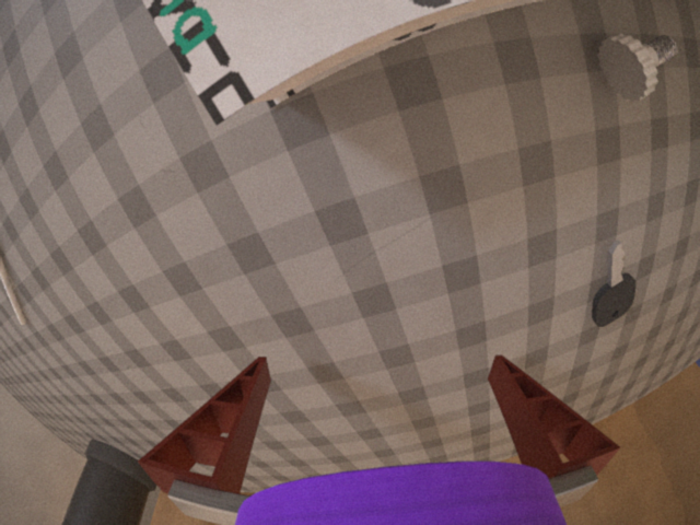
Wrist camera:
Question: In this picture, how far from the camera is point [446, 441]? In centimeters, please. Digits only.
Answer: 16.2

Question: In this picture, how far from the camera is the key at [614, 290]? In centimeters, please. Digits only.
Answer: 9.7

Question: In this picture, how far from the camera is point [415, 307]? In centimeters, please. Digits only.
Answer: 10.4

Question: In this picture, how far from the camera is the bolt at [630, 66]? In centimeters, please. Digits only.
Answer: 4.6

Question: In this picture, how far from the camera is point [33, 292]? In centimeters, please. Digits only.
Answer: 10.6

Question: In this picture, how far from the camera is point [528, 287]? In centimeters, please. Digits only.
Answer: 10.0

